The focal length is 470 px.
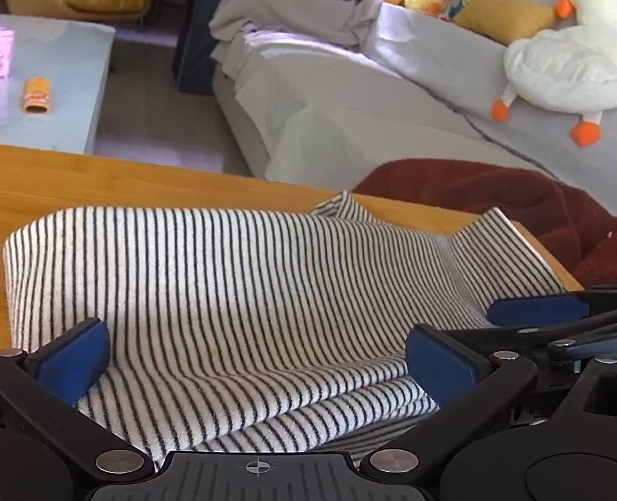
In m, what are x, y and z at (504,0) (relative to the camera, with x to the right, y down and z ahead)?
(0.726, -0.863, 1.384)

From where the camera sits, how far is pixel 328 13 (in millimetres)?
1956

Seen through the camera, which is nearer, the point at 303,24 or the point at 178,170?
the point at 178,170

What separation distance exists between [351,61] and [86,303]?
4.951ft

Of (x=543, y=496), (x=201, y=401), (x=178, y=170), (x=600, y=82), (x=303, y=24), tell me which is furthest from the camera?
(x=303, y=24)

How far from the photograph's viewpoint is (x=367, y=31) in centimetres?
196.3

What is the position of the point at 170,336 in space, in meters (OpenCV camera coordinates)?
(-0.045, 0.029, 0.150)

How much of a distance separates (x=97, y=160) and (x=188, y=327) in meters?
0.199

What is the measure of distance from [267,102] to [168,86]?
1.211m

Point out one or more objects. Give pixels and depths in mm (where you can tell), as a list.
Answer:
- dark red blanket (533,208): 573 mm
- black-and-white striped garment (229,289): 170 mm
- grey sofa (379,83)

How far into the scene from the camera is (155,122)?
1755 mm

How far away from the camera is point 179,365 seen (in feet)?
0.473

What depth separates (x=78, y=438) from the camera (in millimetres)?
63

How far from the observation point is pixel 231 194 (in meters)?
0.318

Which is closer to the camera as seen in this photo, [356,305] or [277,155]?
[356,305]

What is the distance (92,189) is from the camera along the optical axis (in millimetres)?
267

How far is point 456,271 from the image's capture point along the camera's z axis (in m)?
0.254

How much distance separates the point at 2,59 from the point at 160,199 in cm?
65.2
